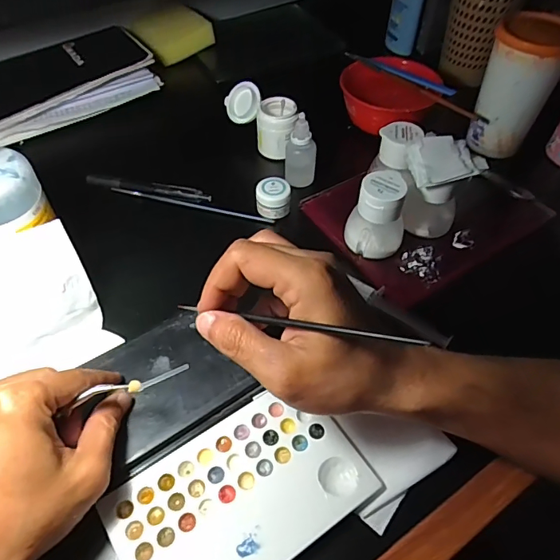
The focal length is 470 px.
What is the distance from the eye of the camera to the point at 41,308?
34.5 centimetres

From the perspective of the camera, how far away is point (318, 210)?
0.45 m

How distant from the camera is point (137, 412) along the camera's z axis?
1.036 feet

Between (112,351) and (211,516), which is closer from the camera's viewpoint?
(211,516)

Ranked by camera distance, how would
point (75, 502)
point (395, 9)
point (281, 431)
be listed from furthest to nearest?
point (395, 9), point (281, 431), point (75, 502)

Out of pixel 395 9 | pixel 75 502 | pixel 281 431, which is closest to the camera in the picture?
pixel 75 502

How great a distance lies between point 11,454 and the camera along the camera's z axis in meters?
0.23

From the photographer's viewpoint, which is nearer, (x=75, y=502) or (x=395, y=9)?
(x=75, y=502)

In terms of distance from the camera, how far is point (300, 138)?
443mm

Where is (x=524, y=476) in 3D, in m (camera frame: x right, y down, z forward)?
(0.156, 0.125, 0.297)

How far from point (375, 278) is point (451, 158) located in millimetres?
116

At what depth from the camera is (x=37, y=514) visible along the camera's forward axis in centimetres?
23.2

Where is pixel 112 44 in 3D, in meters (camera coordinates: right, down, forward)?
(-0.206, -0.288, 0.571)

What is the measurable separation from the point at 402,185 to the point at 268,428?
214 millimetres

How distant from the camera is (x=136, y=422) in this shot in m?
0.31

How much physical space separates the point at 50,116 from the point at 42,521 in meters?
0.44

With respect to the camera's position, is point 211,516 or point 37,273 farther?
point 37,273

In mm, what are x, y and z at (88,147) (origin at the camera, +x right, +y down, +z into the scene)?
(-227, -156, 552)

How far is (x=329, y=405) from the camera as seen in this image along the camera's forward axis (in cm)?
25.3

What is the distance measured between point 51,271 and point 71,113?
268 millimetres

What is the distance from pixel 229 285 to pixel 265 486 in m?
0.13

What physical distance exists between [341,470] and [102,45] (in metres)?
0.56

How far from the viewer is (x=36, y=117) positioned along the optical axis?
517 mm
